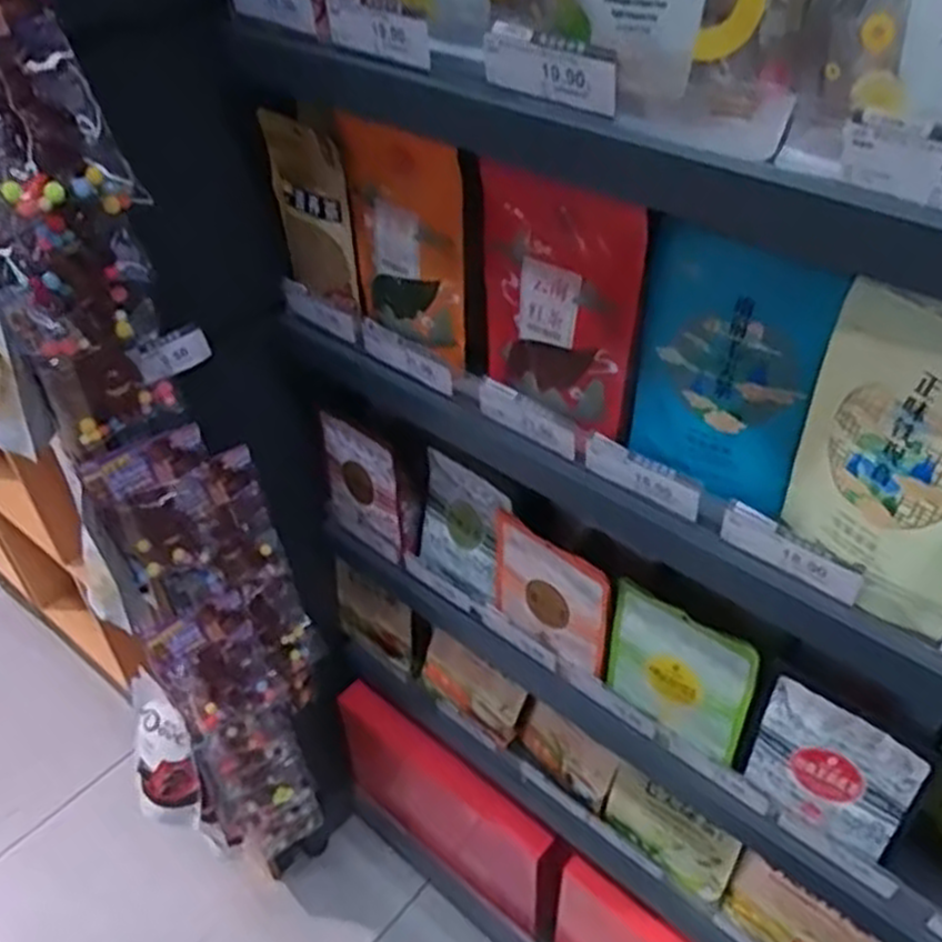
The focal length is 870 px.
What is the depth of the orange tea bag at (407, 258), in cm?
75.5
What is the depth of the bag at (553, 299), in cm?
66.4
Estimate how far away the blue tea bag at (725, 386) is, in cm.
61.7
